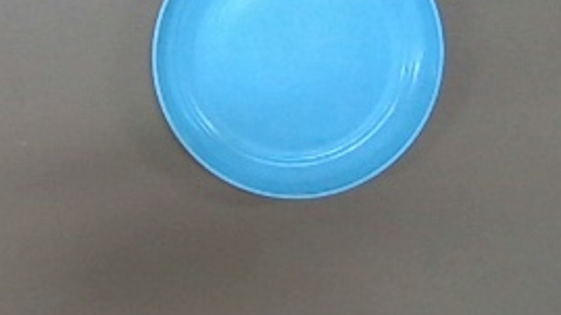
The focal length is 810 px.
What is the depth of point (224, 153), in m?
0.565
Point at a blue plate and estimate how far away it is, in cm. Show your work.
Position in the image: (299, 42)
Opposite edges: (153, 54), (443, 54)
Size in pixels = 443 - 153 = 290 px
True size ≈ 19.7 cm
Distance = focal length × true size / size in pixels = 810 × 19.7 / 290 = 55.0 cm
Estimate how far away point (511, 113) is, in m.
0.575
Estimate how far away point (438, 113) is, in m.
0.576
